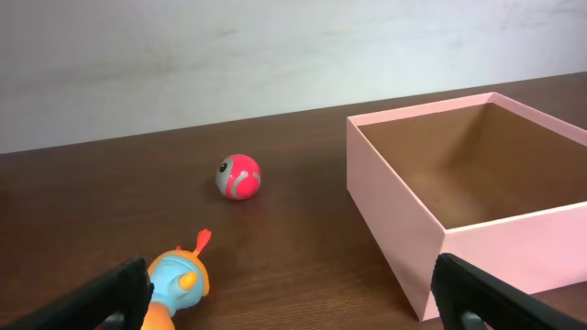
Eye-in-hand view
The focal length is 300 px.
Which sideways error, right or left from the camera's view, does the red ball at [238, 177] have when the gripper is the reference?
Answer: Left.
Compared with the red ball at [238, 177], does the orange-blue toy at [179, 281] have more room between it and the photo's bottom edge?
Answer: No.
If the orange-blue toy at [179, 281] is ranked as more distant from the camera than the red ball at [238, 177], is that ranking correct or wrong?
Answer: Wrong.
